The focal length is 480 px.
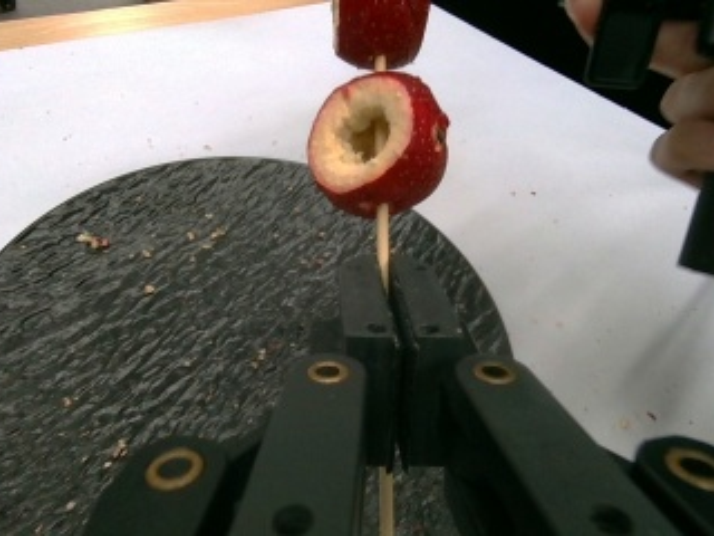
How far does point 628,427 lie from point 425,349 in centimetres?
18.2

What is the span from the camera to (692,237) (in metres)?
0.156

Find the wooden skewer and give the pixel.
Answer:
(380, 237)

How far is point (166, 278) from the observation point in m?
0.205

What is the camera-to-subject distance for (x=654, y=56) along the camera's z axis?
164 mm

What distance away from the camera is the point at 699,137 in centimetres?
14.6

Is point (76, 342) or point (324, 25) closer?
point (76, 342)

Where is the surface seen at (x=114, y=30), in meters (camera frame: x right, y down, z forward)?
(-0.198, -0.194, 0.381)

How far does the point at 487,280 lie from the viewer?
259 mm

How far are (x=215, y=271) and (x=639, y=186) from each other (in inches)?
11.98

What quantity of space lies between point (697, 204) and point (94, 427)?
0.207 m

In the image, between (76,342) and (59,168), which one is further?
(59,168)

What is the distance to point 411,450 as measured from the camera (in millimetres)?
78

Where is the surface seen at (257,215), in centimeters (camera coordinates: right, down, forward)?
(-5.0, -2.6, 23.9)

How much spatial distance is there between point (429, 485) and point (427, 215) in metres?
0.163

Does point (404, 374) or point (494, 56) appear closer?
point (404, 374)

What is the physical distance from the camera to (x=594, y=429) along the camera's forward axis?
8.25 inches

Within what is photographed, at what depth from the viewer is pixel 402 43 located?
0.099 metres
